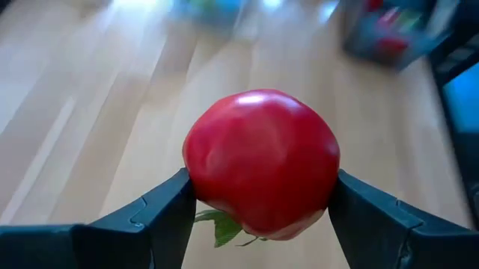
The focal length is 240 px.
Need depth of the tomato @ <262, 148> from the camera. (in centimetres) About 8.6 centimetres.
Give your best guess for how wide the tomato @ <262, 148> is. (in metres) About 0.060 metres.
